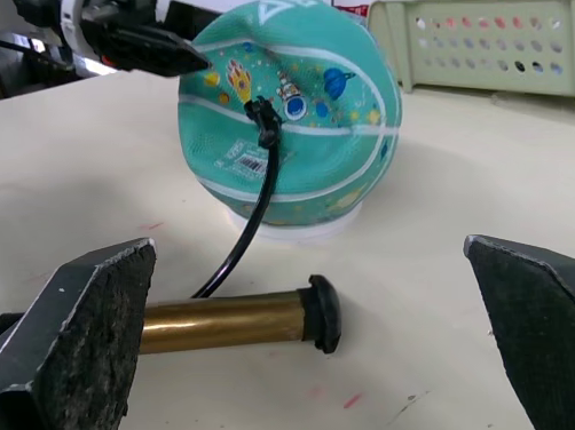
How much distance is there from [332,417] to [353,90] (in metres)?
0.192

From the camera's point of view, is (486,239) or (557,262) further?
(486,239)

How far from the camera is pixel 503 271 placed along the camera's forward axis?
0.294ft

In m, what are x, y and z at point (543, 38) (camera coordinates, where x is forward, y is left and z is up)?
(0.472, -0.265, 0.183)

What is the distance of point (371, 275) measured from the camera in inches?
12.16

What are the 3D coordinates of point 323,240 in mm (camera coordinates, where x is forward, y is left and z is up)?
(345, -27, -20)

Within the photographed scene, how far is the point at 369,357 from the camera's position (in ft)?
0.832

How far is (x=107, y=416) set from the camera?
0.072 metres

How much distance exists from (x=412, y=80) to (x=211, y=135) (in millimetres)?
343

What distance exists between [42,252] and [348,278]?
254 mm

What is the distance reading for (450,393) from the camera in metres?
0.230

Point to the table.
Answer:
[543,215]

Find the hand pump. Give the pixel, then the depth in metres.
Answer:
(223, 320), 0.251 metres

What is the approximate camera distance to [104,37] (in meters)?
0.296

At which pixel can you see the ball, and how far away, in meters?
(291, 124), 0.302 meters

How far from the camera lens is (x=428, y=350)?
0.831ft

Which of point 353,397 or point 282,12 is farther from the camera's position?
point 282,12

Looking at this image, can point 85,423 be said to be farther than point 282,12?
No

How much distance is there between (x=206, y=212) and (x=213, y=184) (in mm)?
73

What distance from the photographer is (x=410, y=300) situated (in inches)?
11.27
